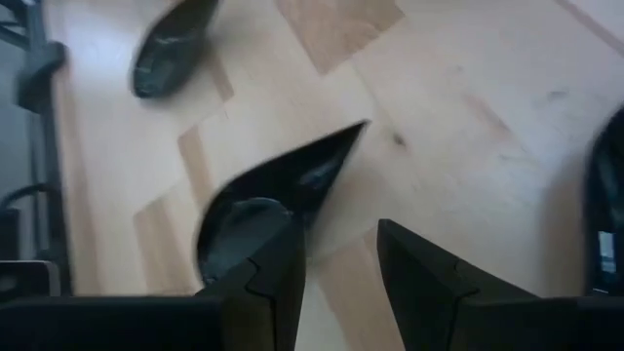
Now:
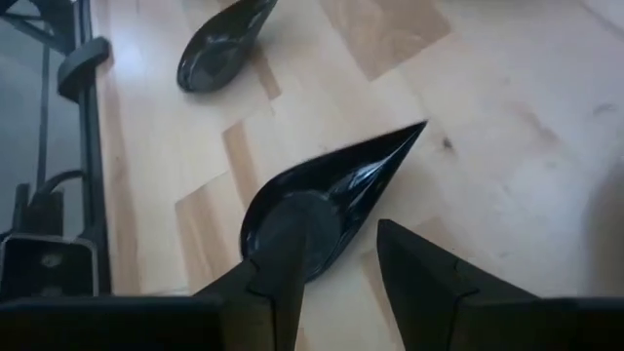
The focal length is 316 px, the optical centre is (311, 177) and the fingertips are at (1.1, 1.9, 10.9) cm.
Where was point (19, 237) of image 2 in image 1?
out of view
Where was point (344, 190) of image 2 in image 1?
[295, 194]
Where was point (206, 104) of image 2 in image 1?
[160, 109]
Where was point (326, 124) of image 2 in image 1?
[279, 124]
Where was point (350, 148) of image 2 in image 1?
[302, 150]
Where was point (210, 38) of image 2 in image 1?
[161, 40]
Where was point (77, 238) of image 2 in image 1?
[33, 259]
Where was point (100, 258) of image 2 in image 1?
[62, 278]
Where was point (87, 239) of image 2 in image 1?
[46, 260]
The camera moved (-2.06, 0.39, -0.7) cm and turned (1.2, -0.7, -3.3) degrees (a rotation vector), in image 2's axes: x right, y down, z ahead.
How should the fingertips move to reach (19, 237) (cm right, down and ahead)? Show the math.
Match in image 1: out of view, so can't triangulate
Depth by eye ≈ 16.0 cm
Right of the camera ≈ -15.0 cm
Down from the camera ≈ 3.1 cm
From the fingertips = (right, down, depth) − fingertips = (-15.0, 3.1, 16.0) − (1.1, 1.9, 10.9) = (-16.1, 1.2, 5.1) cm
Between the fingers? no
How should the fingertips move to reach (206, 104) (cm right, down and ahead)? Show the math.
Match in image 1: (160, 109)
Lens distortion: small
Without the rotation = (160, 109) rotated by (-1.2, 0.7, 3.3) degrees = (169, 108)
Shift in x = 169 − 206 = -37 px
Pixels from centre = 169 − 311 = -142 px
Depth = (focal length × move right − pixels from centre × move ahead) / shift = (316 × (-2.06) − (-142) × (-0.7)) / (-37) = (-650.96 − 99.4) / (-37) = -750.36 / (-37) = 20.3 cm
Right of the camera = (x − centre x) × depth / focal length = (206 − 311) × 20.3 / 316 = -6.7 cm
Down from the camera = (y − centre y) × depth / focal length = (104 − 177) × 20.3 / 316 = -4.7 cm
From the fingertips = (right, down, depth) − fingertips = (-6.7, -4.7, 20.3) − (1.1, 1.9, 10.9) = (-7.8, -6.6, 9.4) cm
Between the fingers? no
